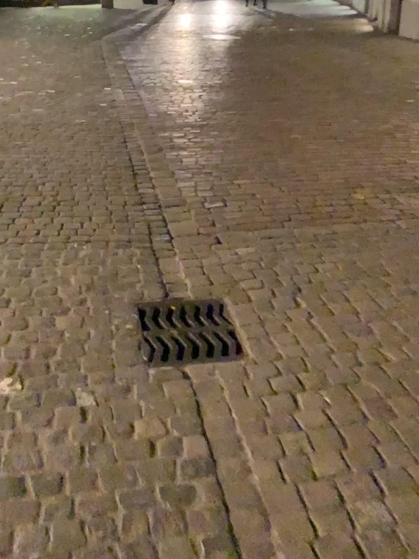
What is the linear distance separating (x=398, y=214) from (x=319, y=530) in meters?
2.49

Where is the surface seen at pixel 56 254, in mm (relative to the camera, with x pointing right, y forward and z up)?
(-721, 3339, 119)

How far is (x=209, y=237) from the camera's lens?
3.60 m

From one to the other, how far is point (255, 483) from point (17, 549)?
0.63 metres

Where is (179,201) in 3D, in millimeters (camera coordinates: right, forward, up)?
(-174, 4111, 457)

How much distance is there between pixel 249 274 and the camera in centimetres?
320

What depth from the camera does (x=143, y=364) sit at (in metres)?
2.48

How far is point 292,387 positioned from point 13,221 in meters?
2.02

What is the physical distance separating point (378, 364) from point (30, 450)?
1199 mm

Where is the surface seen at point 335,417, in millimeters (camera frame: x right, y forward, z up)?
(389, 2180, -424)

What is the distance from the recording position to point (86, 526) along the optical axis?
68.7 inches

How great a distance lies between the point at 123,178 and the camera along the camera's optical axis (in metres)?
4.49

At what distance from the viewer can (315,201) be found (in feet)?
13.5

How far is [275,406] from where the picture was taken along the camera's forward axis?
224 cm

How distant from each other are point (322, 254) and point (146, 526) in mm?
1920

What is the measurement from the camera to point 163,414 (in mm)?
2196

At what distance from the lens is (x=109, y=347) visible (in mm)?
2562
